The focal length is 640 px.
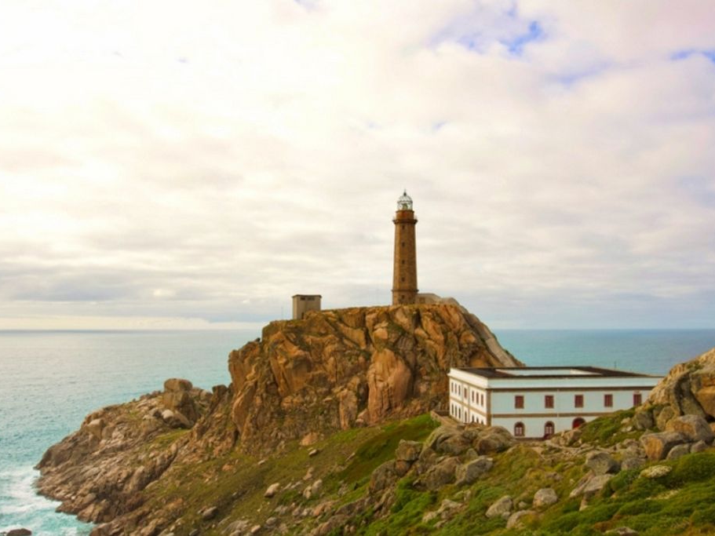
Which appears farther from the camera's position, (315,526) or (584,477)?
(315,526)

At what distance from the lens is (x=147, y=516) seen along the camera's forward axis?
79.9 m

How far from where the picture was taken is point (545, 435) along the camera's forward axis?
64002 millimetres

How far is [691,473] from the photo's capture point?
28.2 meters

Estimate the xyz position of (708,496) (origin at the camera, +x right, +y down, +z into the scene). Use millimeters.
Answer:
(13699, 8920, 25002)

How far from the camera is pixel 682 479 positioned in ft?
92.1

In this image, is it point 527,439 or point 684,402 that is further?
point 527,439

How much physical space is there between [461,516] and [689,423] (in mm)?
12996

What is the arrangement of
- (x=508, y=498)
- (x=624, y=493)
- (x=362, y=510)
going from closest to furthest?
1. (x=624, y=493)
2. (x=508, y=498)
3. (x=362, y=510)

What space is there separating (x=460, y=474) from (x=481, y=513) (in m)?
7.44

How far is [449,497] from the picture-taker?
132 feet

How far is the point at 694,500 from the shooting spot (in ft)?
82.2

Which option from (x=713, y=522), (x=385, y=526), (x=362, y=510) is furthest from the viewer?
(x=362, y=510)

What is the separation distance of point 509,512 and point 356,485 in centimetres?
3040

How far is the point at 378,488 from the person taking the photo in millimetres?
51371

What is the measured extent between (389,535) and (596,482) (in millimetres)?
14802

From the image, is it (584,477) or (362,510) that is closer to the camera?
(584,477)

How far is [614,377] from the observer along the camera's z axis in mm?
65943

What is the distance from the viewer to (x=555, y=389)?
6432cm

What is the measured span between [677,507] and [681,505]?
20 cm

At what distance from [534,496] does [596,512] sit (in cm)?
612

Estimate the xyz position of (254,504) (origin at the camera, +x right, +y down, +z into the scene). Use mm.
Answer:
(-11426, 26318, 71302)

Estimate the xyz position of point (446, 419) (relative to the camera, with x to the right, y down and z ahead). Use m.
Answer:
(10.14, 17.15, 72.44)
